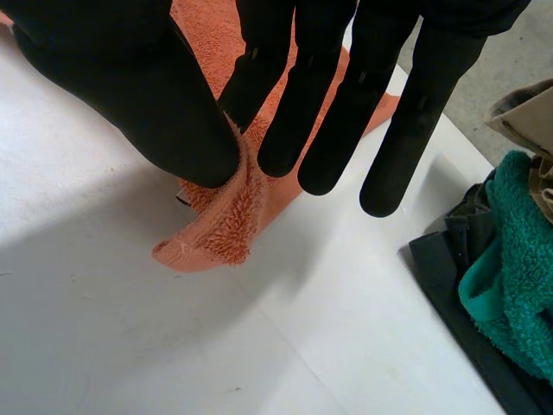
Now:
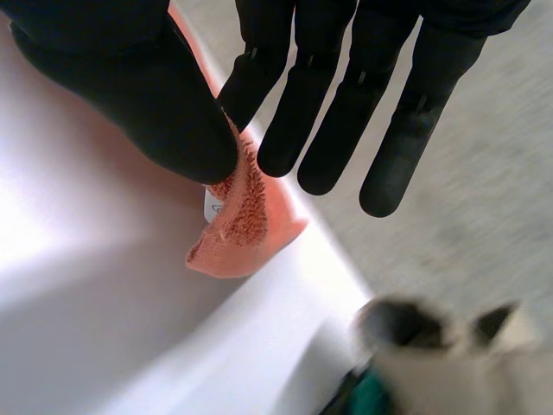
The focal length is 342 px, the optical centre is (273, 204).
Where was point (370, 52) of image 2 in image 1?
on the gripper
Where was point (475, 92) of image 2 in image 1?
out of view
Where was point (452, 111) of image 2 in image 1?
out of view
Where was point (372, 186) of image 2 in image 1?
on the gripper
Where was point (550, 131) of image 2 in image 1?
out of view
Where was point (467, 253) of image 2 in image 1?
out of view
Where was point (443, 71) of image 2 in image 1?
on the gripper
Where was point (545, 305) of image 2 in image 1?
out of view
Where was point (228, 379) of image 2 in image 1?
hidden
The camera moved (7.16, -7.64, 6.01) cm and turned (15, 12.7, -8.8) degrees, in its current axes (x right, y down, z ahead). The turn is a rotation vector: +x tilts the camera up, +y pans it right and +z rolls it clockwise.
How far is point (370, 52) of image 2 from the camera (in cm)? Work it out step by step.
In image 1: it moves with the camera, so can't triangulate
Depth by eye ≈ 11.7 cm
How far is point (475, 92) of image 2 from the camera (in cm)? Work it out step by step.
In image 1: out of view, so can't triangulate
Depth by eye ≈ 46.0 cm
